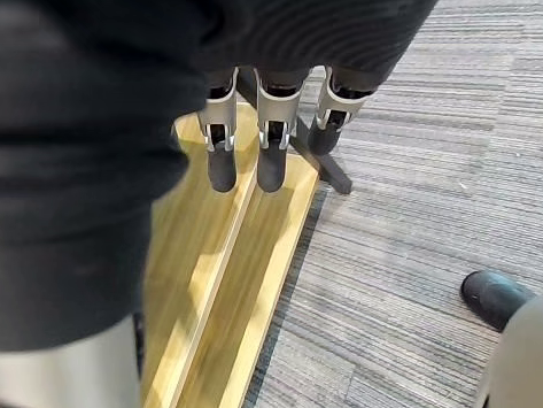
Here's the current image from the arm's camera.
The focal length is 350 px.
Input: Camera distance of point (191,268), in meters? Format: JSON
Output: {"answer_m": 0.388}
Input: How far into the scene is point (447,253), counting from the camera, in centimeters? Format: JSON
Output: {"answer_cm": 52.4}
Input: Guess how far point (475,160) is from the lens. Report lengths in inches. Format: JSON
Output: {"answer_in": 20.9}
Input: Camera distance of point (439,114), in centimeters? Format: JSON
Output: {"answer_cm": 56.8}
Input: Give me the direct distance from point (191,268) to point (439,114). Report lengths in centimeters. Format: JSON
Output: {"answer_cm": 45.4}
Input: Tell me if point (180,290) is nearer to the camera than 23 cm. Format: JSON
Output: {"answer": false}
